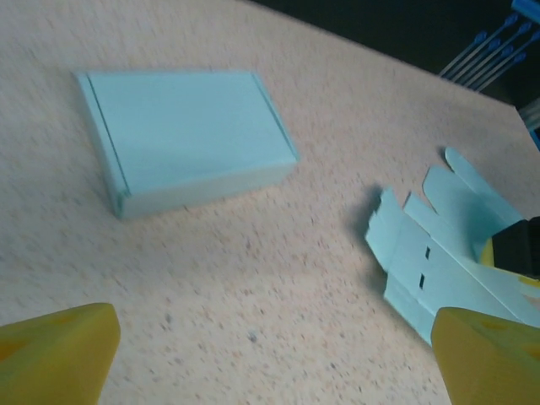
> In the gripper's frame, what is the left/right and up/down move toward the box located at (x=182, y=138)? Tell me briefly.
70 millimetres left and 3 millimetres up, then it's aligned.
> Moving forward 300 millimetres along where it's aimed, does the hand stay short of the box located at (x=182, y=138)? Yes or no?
No
